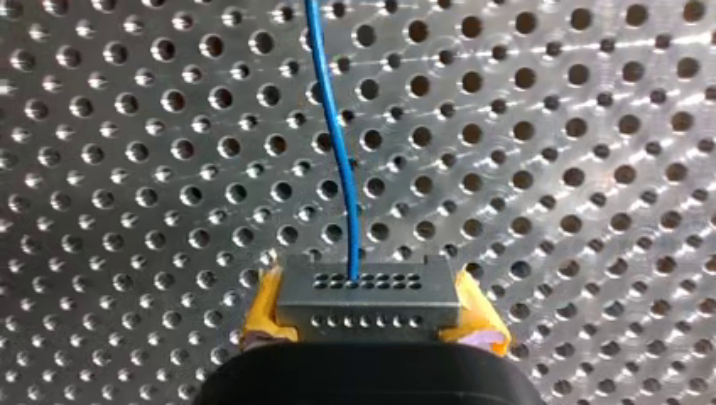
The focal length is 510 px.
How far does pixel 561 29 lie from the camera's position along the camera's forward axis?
0.626 feet

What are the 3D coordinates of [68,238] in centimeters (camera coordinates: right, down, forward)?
(-13.4, 1.0, 23.4)

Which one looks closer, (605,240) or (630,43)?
(630,43)

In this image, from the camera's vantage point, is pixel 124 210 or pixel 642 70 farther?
pixel 124 210

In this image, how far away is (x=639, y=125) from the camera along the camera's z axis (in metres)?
0.200

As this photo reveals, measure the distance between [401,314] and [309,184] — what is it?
10.7cm

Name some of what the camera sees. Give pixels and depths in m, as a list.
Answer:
- connector (368,292): 0.123 m

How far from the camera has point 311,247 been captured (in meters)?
0.225

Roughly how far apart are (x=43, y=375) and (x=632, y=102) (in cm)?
29.9

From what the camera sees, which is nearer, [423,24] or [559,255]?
[423,24]

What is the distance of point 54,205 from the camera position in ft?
0.750

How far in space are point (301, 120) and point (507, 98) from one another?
0.083 m

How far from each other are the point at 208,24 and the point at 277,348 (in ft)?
0.507

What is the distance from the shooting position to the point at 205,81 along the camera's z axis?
0.675 feet

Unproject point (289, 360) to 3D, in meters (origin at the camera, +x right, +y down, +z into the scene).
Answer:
(-0.012, 0.024, 0.086)

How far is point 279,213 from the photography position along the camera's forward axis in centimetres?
22.1

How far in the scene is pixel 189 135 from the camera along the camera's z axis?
21.3 centimetres

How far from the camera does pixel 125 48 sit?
8.04 inches
